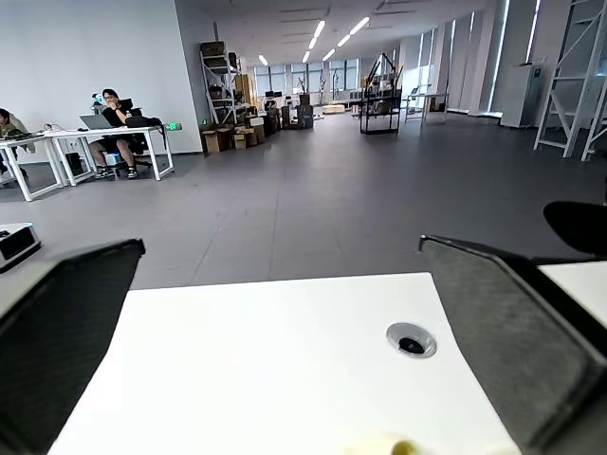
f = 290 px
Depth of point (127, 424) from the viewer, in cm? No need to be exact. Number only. 30
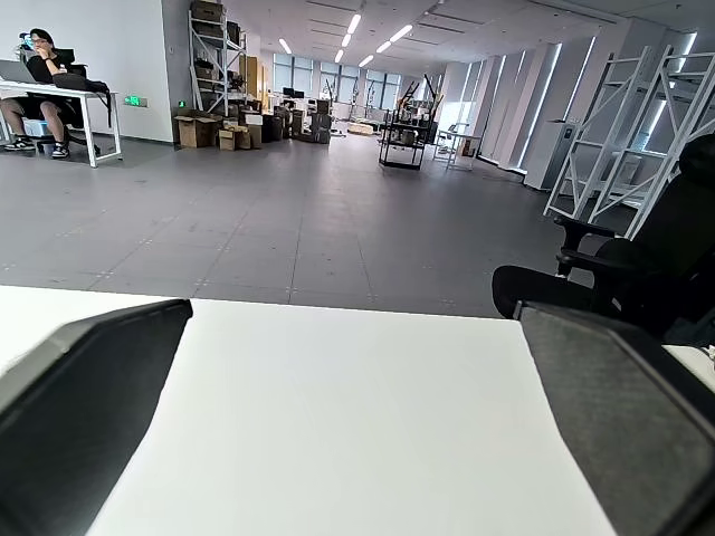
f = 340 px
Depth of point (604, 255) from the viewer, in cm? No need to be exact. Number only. 128
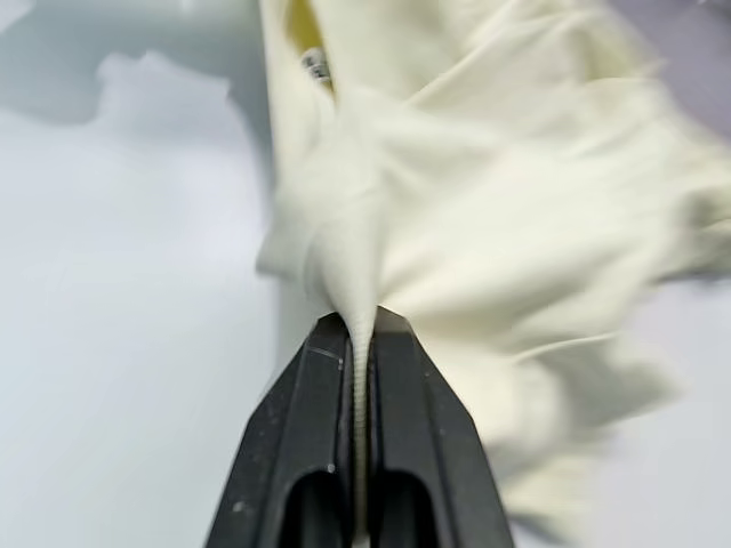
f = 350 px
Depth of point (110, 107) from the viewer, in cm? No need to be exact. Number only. 15
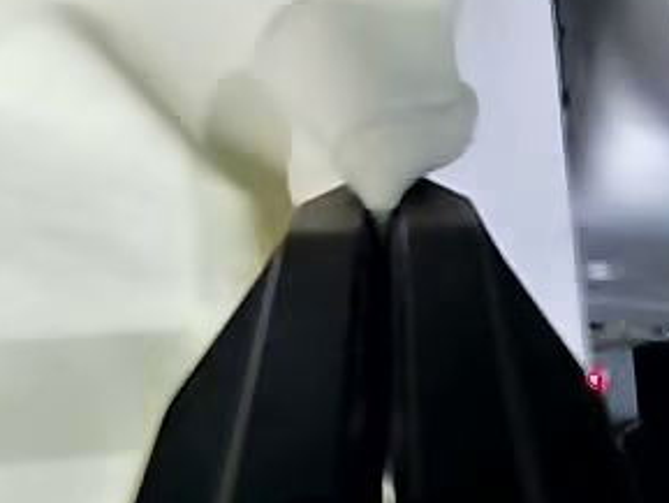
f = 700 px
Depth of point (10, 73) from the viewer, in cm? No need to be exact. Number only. 12
